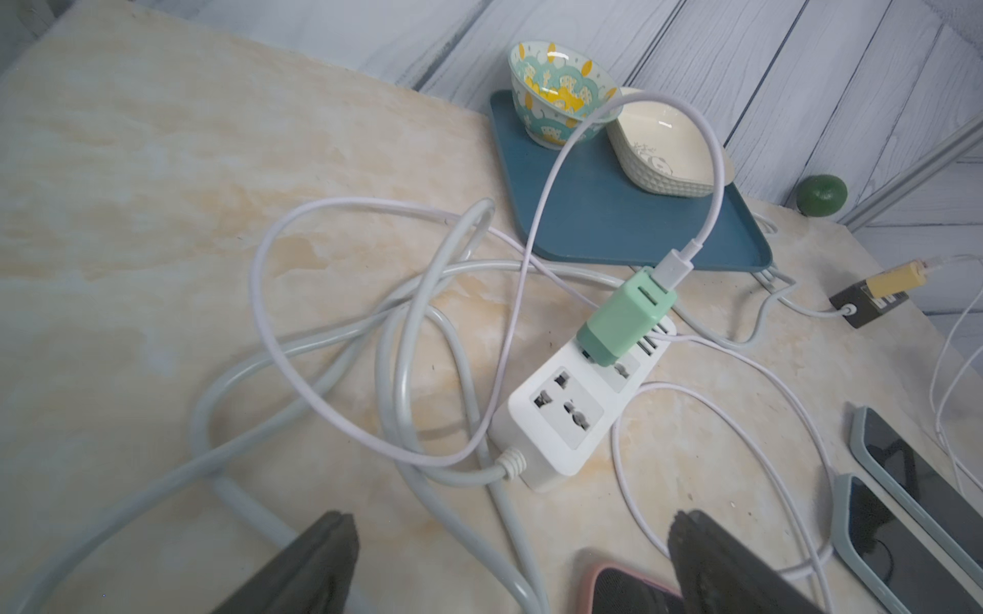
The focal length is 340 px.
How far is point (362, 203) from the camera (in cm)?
23.4
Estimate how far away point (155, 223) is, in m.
0.18
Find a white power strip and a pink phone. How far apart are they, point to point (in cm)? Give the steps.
White power strip: at (554, 418), depth ~ 17.4 cm
Pink phone: at (616, 591), depth ~ 16.4 cm
Difference in the image plane ~ 8.0 cm
Depth difference = 17.4 - 16.4 = 1.0 cm
Total distance = sqrt(difference in the image plane**2 + depth difference**2) = sqrt(8.0**2 + 1.0**2) = 8.1 cm
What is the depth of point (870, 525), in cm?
25.4
